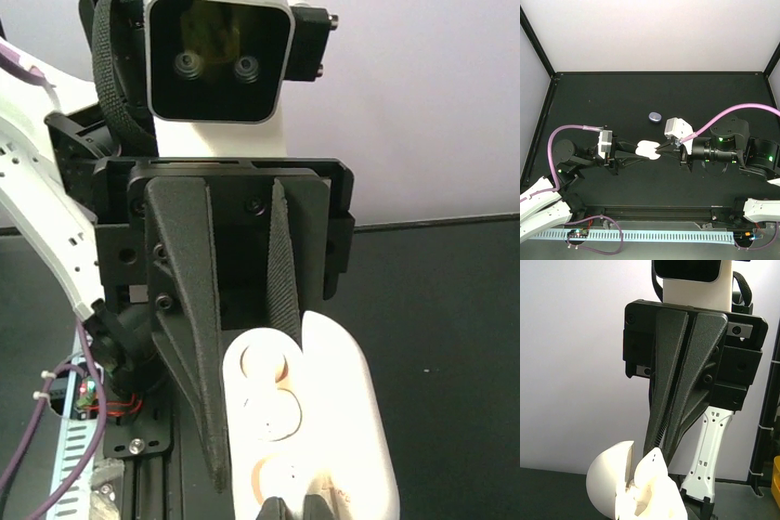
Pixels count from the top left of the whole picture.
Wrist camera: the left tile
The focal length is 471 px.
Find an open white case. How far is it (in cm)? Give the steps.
Position in the image: (338, 434)
Edges: (228, 424), (379, 413)
Span in the image = sqrt((379 - 228)^2 + (424 - 413)^2) = 151 px
Real span: about 3.7 cm
Distance from the camera = focal length * real span / span in the image = 471 * 3.7 / 151 = 11.5 cm
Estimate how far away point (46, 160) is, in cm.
35.0
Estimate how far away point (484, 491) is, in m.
0.487
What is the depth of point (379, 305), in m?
0.672
